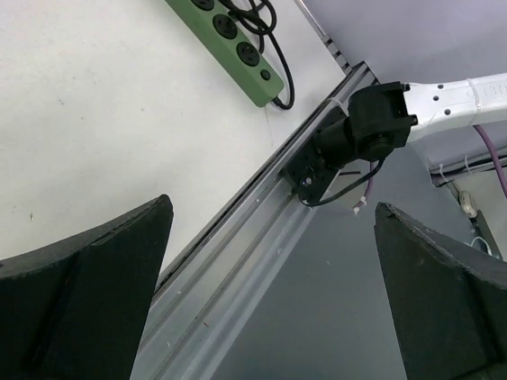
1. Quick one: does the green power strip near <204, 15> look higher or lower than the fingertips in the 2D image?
Higher
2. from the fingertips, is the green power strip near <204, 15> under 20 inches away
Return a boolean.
True
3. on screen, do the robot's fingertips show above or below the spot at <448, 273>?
Above
